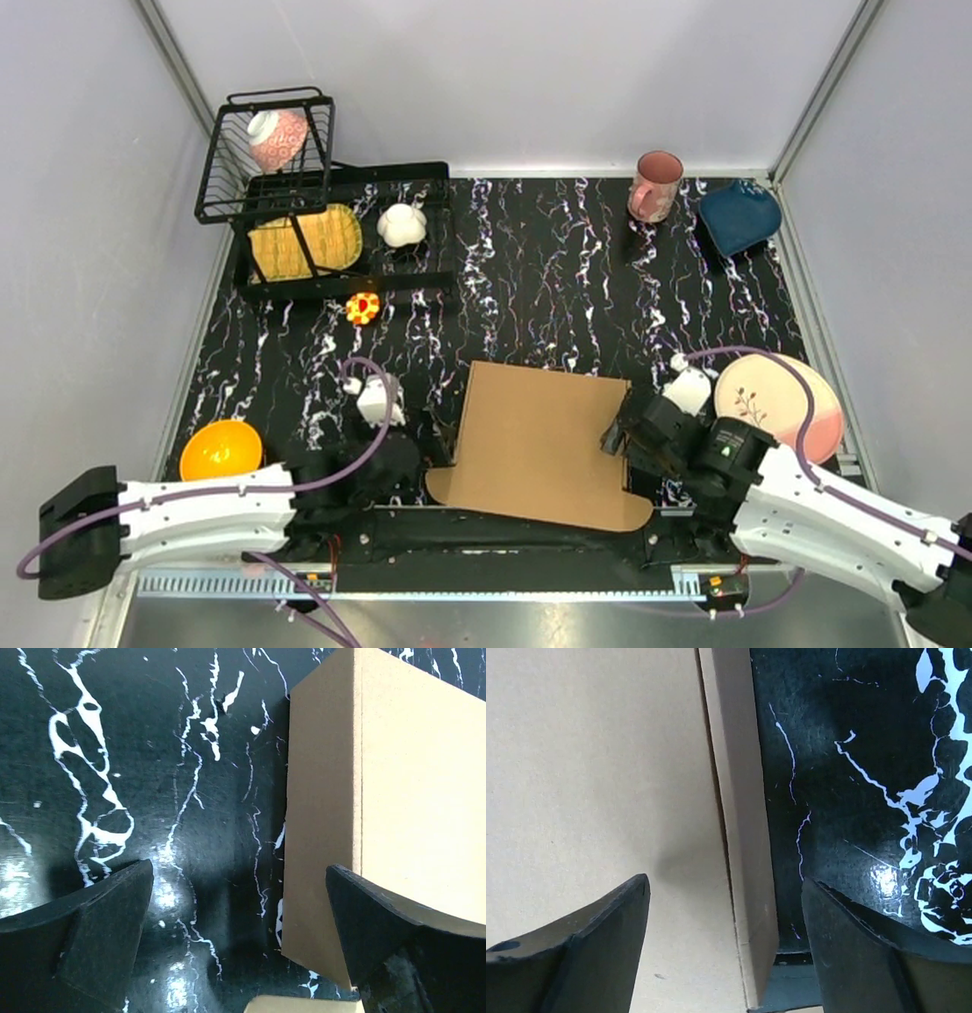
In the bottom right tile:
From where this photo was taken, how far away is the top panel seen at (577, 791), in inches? approx. 6.3 inches
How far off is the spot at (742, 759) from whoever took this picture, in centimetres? approx. 15.6 centimetres
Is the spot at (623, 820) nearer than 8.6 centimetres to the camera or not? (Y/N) N
